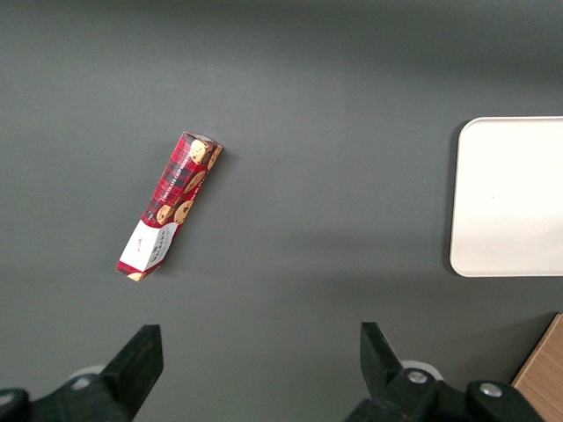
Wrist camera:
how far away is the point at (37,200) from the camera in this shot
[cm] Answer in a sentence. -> The estimated depth of the point at (37,200) from the camera is 52.7 centimetres.
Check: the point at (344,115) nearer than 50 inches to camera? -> Yes.
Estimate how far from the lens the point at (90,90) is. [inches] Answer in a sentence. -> The point at (90,90) lies at roughly 19.7 inches from the camera.
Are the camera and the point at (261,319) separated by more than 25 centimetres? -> Yes.
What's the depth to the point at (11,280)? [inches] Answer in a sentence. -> The depth of the point at (11,280) is 21.6 inches.
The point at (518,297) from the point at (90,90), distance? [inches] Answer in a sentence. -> Going straight from the point at (518,297) to the point at (90,90) covers 29.9 inches.
